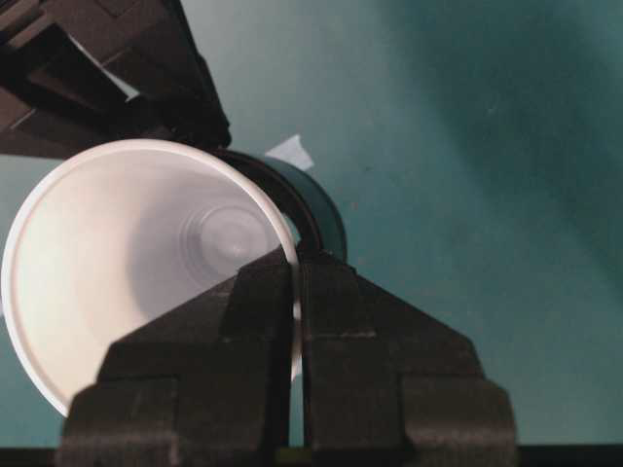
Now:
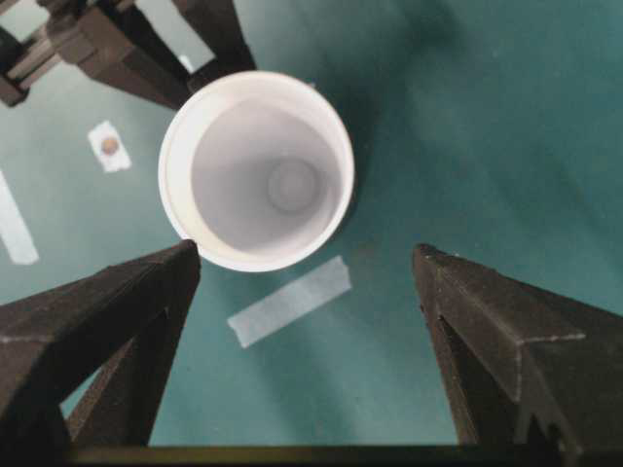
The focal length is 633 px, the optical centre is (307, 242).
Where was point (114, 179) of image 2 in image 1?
hidden
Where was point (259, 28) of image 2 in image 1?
[238, 76]
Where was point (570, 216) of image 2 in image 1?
[565, 284]
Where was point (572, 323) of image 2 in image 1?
on the gripper
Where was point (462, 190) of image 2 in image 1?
[452, 254]
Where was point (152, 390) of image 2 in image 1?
on the gripper
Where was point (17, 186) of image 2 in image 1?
out of view
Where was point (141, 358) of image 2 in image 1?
on the gripper
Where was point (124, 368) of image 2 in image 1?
on the gripper
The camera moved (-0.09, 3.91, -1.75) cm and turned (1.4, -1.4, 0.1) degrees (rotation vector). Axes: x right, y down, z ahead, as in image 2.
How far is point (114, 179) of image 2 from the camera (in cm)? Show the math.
Match in image 1: hidden, so can't triangulate
Depth by eye ≈ 36.0 cm
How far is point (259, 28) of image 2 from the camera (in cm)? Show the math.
Match in image 1: (238, 76)
Lens distortion: small
With the camera's turn undone = (238, 76) rotated by (-1.4, 1.4, -0.1) degrees = (254, 93)
Disparity in y = 93 - 28 = 65 px
Pixels from centre = 93 - 242 = -149 px
Depth = (focal length * move down - pixels from centre * move ahead) / disparity = (633 * 3.91 - (-149) * (-1.75)) / 65 = (2475.03 - 260.75) / 65 = 2214.28 / 65 = 34.1 cm
